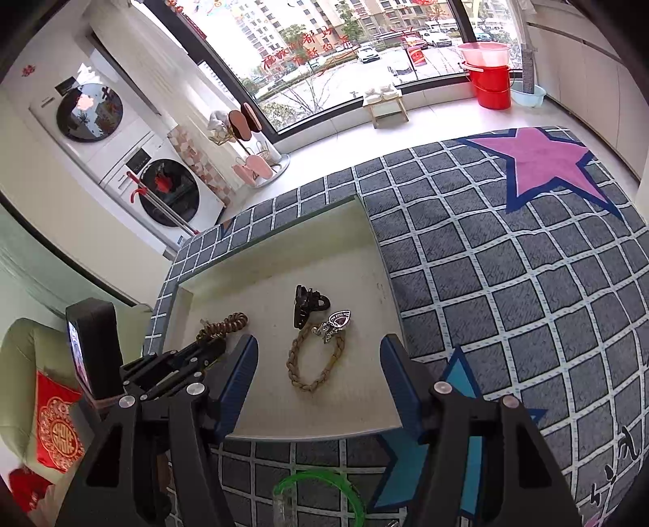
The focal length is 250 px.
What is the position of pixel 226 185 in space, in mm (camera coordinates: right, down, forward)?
(-723, -718, 1786)

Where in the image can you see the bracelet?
[314, 361]

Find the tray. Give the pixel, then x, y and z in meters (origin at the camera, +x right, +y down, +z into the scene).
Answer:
[284, 422], at (-0.027, 0.120, 0.179)

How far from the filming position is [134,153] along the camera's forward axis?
109.2 centimetres

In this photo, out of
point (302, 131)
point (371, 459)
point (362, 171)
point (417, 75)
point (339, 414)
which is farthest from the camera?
point (302, 131)

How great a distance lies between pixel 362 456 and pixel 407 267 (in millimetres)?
158

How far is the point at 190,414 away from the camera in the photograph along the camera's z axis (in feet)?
0.202

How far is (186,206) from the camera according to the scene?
1472 millimetres

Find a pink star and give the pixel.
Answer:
(540,158)

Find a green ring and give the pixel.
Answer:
[316, 495]

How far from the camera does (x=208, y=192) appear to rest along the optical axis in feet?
5.484

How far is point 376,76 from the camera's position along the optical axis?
4.297 ft

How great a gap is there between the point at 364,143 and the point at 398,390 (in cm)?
162.2

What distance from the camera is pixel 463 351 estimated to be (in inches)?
5.87

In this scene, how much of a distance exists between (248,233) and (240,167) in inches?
58.67

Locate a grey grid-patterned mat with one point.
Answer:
[507, 284]

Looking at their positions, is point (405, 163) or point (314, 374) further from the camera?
point (405, 163)

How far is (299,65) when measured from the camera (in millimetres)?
1290

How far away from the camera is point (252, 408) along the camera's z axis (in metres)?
0.200

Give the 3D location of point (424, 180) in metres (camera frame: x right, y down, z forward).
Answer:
(0.122, -0.110, 0.251)

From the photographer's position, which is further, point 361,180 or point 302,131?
point 302,131

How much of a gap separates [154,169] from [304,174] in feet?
3.289
